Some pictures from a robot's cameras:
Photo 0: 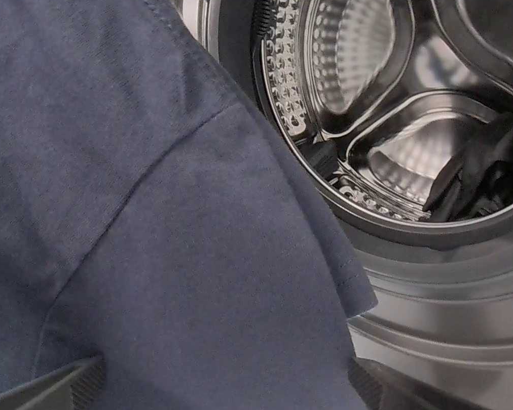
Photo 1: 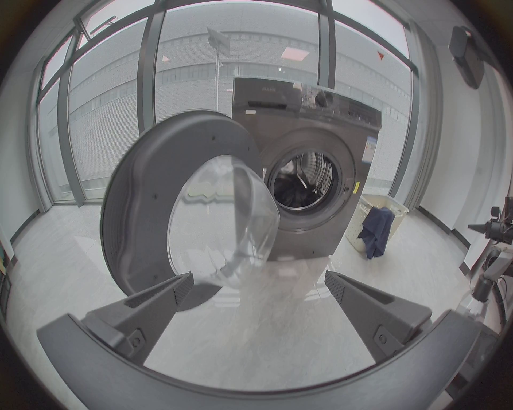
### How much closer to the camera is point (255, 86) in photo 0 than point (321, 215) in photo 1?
31.3 centimeters

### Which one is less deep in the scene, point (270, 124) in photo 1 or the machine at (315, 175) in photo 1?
Point (270, 124) in photo 1

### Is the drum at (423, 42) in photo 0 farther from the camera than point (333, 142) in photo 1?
No

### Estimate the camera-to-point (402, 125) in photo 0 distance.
Roughly 41.0 centimeters

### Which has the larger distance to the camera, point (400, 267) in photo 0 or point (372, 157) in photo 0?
Point (372, 157) in photo 0

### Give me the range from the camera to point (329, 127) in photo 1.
Roughly 41.0 centimeters

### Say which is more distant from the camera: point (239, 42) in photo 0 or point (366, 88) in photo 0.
Point (366, 88) in photo 0

